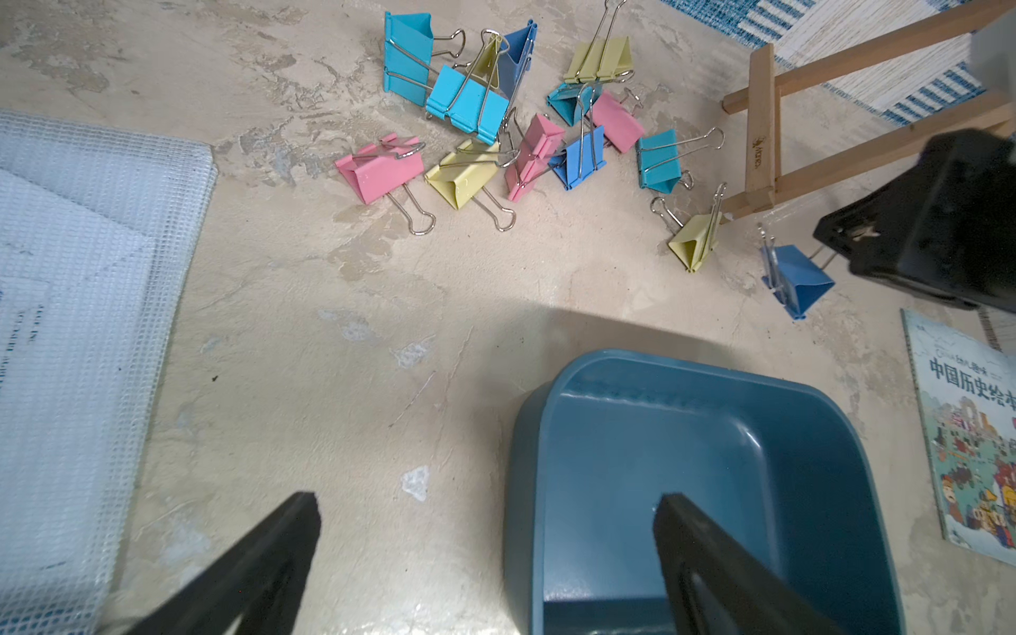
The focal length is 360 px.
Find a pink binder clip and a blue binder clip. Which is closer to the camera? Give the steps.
Pink binder clip: at (622, 128), depth ~ 31.6 cm
Blue binder clip: at (410, 38), depth ~ 23.3 cm
Comparison: 23.3 < 31.6
Answer: blue binder clip
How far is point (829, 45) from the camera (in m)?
0.500
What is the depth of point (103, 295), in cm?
17.7
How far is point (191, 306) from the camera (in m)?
0.189
